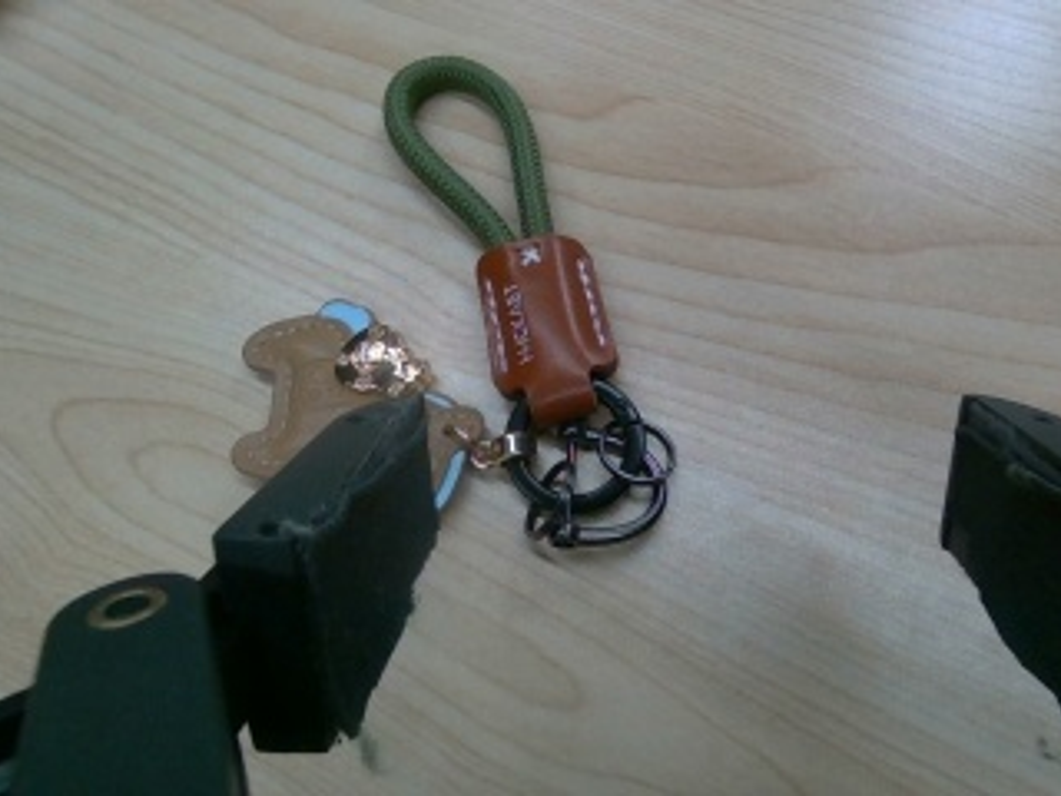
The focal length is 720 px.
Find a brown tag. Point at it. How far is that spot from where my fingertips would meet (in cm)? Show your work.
Where the fingertips would meet: at (688, 453), depth ~ 11.2 cm
Brown tag: at (552, 349), depth ~ 14.2 cm
Ahead = object depth - fingertip depth = 14.2 - 11.2 = 3.0 cm
Right of the fingertips ~ -2.4 cm
Down from the fingertips ~ -1.8 cm
Total distance = sqrt(ahead**2 + right**2 + down**2) = sqrt(3.0**2 + (-2.4)**2 + (-1.8)**2) = 4.2 cm
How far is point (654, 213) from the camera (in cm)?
16.8
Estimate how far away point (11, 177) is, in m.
0.177
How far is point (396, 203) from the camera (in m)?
0.171
